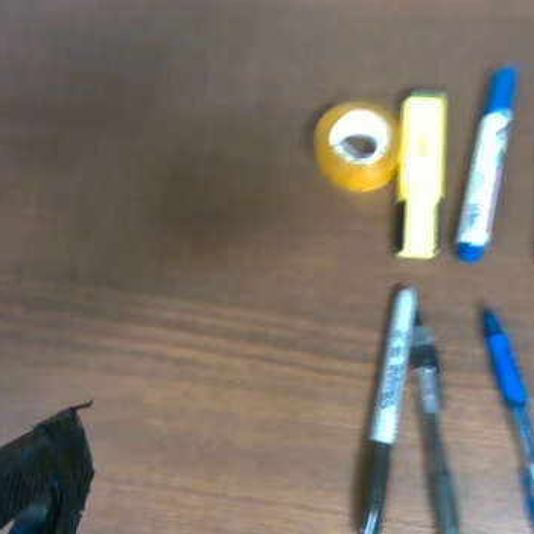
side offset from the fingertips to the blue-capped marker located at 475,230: right 8.3 cm
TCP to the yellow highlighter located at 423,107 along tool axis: 26.6 cm
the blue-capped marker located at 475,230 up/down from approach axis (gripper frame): down 3.6 cm
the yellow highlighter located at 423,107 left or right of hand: right
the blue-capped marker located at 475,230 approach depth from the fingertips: 20.4 cm
